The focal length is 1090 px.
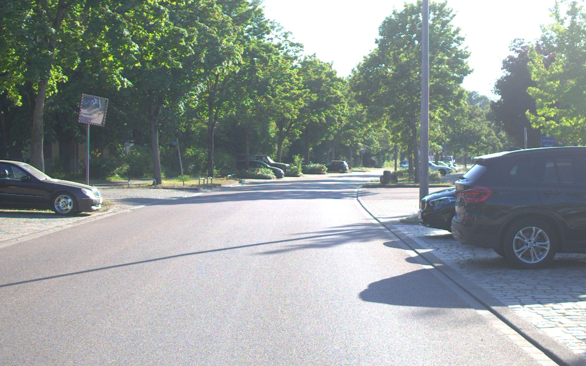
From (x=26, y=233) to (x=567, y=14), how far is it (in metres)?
23.5

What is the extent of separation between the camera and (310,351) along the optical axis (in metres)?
8.79

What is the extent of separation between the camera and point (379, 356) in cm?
861

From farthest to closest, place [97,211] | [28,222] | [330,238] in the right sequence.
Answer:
[97,211], [28,222], [330,238]

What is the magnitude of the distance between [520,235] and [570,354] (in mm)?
6415

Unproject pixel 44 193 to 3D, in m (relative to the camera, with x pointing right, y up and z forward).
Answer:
(-6.80, -0.27, 29.99)

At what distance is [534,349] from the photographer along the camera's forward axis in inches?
356

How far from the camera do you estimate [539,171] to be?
15307 millimetres

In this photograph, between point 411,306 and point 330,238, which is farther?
point 330,238

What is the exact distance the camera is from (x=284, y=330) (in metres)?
9.70

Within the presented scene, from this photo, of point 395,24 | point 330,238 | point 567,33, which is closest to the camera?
point 330,238

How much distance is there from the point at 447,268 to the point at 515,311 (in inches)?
174

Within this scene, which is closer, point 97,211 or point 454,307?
point 454,307

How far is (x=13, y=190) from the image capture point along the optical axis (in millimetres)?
29826

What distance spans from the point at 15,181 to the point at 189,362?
2256cm

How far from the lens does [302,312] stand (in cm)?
1090

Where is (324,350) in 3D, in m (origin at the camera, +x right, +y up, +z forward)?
(0.26, -1.36, 8.93)

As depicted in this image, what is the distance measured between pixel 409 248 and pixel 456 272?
378 centimetres

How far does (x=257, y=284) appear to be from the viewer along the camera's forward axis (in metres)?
13.2

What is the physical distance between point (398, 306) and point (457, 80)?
6510cm

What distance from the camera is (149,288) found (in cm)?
1283

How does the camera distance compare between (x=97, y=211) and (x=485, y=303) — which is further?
(x=97, y=211)

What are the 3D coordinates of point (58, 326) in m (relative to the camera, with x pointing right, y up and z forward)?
(-2.16, -1.32, 10.08)
